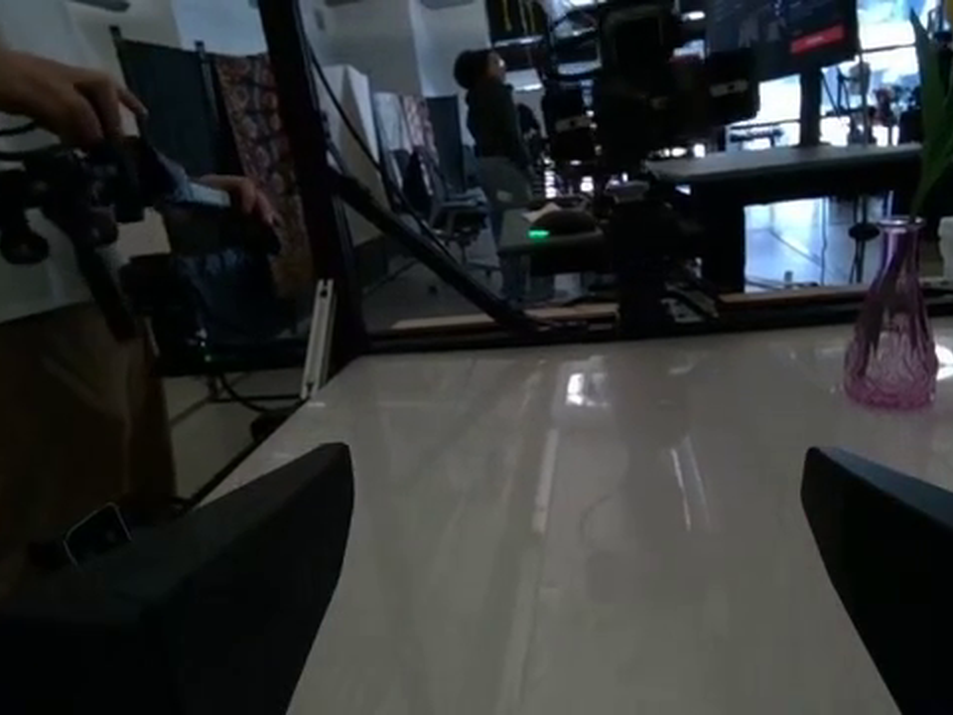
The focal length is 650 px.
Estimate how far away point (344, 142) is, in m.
0.766
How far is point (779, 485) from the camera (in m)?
0.423
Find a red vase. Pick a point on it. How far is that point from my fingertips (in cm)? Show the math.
Where the fingertips would meet: at (585, 470), depth ~ 10.9 cm
Red vase: at (890, 354), depth ~ 50.5 cm
Forward = object depth - fingertip depth = 50.5 - 10.9 = 39.6 cm
Right of the fingertips ~ 27.9 cm
Down from the fingertips ~ -2.3 cm
Total distance = sqrt(forward**2 + right**2 + down**2) = sqrt(39.6**2 + 27.9**2 + (-2.3)**2) = 48.5 cm
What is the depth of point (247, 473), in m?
0.525
